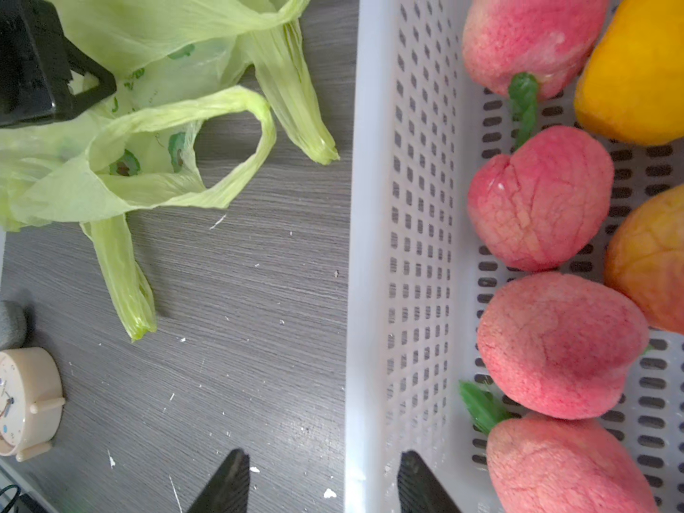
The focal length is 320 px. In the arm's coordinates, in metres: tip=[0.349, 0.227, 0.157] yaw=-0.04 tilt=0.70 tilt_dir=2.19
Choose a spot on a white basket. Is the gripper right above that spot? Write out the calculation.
White basket: pixel (416, 244)
Where the gripper would land: (378, 424)
Offset right in the image ≈ 0.009 m
Offset up in the image ≈ 0.074 m
Image right, in the arm's axes = (cos(yaw), sin(yaw)) = (cos(-0.04), sin(-0.04)) = (0.999, -0.040)
Image up, in the arm's axes = (-sin(yaw), cos(yaw)) = (0.040, 0.999)
Move = offset right * image right + offset up * image up = 0.009 * (0.999, -0.040) + 0.074 * (0.040, 0.999) = (0.012, 0.074) m
Goal = tip + move = (0.349, 0.227) + (0.012, 0.074) = (0.361, 0.301) m
Length of the move = sqrt(0.012^2 + 0.074^2) = 0.075 m
Lined up (within 0.02 m)? 0.075 >= 0.02, so no
